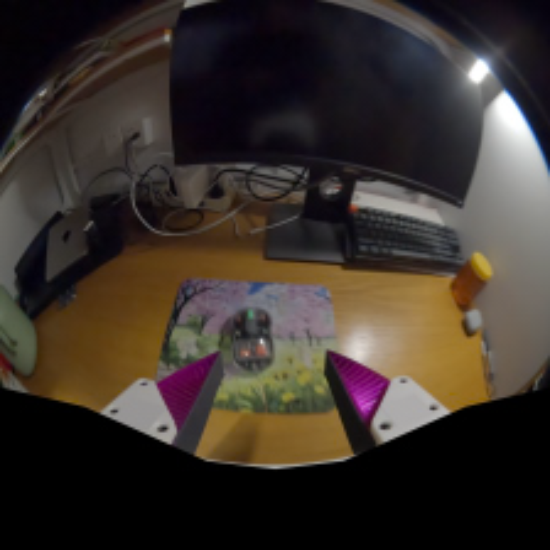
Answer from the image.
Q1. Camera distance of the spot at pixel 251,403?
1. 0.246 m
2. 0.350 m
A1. 1.

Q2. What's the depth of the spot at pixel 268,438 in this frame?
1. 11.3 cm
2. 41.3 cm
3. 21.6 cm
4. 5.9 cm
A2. 3.

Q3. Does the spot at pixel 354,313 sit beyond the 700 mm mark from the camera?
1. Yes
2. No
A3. 2.

